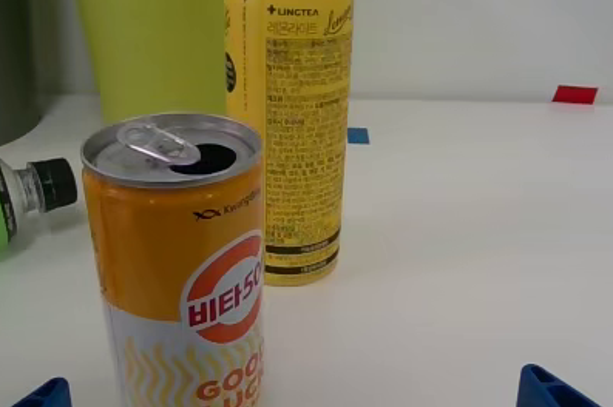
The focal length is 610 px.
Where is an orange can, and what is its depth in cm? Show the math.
Position in the image: (182, 307)
Endpoints: (105, 309), (260, 309)
Span in the image = 260 - 105 = 155 px
Actual span: about 4.7 cm
Distance from the camera = focal length * actual span / span in the image = 610 * 4.7 / 155 = 18.5 cm
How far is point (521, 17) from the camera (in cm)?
59.7
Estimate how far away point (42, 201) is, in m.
0.363
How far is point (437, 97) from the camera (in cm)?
63.8
